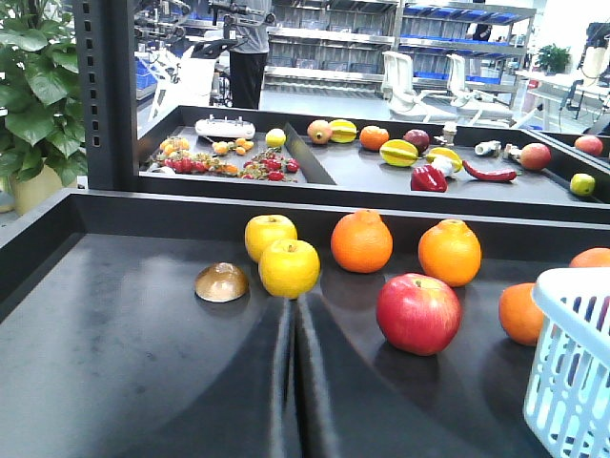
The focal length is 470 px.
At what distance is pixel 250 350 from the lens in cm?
8.9

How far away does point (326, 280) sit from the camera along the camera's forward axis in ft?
2.336

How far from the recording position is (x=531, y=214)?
92.7 cm

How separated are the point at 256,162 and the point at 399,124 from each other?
2.029 ft

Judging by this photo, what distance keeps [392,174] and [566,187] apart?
0.468 m

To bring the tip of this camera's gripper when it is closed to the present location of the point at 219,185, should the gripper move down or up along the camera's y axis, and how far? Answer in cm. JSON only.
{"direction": "up", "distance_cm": 7.8}

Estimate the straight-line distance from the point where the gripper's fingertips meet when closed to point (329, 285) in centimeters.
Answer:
58.4

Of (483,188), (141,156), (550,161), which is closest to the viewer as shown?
(141,156)

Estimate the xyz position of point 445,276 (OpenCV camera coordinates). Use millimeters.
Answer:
(224, 96, 705)

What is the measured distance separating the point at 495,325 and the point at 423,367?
157mm

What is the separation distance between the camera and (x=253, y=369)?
8.2 centimetres

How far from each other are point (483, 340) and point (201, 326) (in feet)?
1.164

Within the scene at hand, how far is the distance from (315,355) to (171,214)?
2.370 ft

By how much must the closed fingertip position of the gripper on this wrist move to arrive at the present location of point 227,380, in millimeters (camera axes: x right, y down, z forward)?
(-12, -2, -41)

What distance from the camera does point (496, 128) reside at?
1571mm

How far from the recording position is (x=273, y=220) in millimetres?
730

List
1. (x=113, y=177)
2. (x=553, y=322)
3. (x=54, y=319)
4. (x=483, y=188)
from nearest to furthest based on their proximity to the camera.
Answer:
(x=553, y=322)
(x=54, y=319)
(x=113, y=177)
(x=483, y=188)

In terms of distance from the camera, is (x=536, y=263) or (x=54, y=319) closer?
(x=54, y=319)

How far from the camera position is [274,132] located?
4.539ft

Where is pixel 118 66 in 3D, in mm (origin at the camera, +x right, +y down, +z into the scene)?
(-284, -234, 762)

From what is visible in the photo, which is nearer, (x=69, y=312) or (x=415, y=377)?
(x=415, y=377)

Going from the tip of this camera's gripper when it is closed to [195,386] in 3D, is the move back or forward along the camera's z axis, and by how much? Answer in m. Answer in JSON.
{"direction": "forward", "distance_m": 0.356}

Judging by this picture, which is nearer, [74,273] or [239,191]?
[74,273]

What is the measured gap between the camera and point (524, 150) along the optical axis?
137.9 cm

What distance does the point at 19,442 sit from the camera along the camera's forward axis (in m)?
0.394

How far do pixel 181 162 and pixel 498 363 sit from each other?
796 mm

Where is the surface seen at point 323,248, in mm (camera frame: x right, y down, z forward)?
(49, 64, 811)
